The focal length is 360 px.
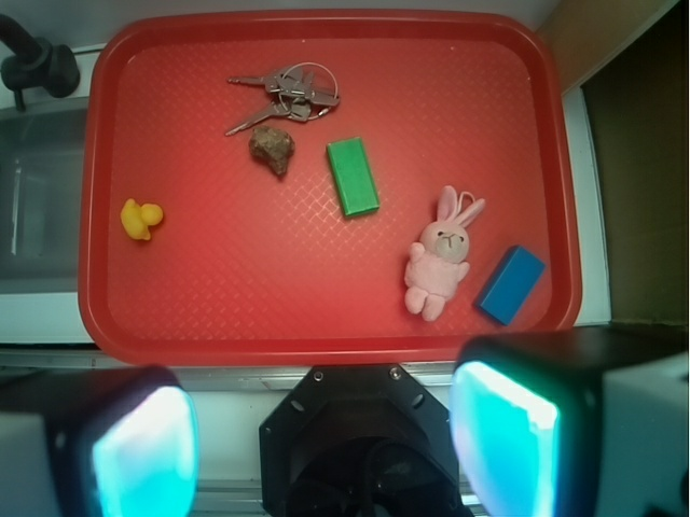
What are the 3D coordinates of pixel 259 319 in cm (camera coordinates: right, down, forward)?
(-5.5, 4.5, 28.5)

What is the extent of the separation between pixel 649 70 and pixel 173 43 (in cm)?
39.6

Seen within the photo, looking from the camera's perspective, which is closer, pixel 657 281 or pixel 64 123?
pixel 657 281

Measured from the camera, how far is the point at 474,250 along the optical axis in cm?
29.3

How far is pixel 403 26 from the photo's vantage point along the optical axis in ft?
0.99

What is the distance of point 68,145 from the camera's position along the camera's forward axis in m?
0.30

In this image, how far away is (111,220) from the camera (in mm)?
291

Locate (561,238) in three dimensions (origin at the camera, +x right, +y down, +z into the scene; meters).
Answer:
(0.196, -0.021, 0.289)

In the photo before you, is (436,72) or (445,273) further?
(436,72)

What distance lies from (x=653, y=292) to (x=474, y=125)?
0.20 meters

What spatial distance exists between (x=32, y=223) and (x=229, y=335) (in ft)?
0.66

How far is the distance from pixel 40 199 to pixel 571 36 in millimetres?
474

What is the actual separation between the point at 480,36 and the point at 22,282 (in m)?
0.46

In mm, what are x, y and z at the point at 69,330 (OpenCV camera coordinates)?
(-217, 56, 286)

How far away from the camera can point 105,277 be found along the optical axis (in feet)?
0.93

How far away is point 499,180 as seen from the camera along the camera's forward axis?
29.9 centimetres

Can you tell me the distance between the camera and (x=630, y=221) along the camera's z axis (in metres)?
0.28

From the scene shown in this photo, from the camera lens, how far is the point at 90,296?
0.900 feet

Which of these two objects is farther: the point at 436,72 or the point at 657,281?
the point at 436,72

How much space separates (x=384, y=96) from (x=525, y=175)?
0.14 meters

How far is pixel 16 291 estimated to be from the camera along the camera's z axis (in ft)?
0.94
